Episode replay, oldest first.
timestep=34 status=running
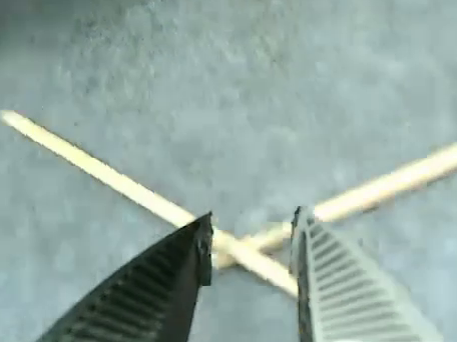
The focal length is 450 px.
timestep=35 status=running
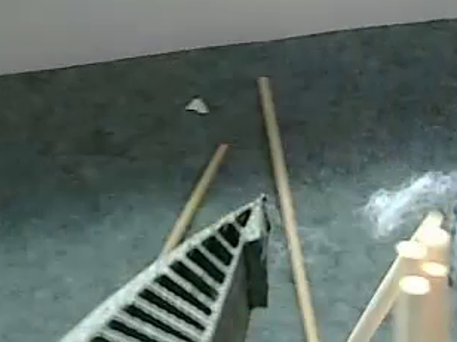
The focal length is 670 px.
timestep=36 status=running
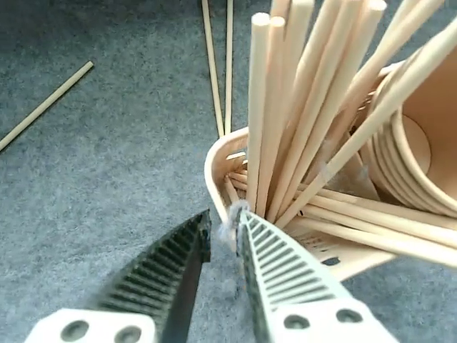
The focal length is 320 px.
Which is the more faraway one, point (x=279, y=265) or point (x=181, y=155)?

point (x=181, y=155)

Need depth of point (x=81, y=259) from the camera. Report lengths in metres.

about 0.262 m

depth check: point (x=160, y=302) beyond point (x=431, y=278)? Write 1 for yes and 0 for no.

0

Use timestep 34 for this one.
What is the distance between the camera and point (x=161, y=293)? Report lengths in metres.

about 0.101 m

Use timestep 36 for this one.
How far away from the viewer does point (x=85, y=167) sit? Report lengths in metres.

about 0.262 m

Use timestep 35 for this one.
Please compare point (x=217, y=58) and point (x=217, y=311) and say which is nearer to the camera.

point (x=217, y=311)

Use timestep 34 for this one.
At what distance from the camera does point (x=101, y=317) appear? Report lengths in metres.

about 0.093 m

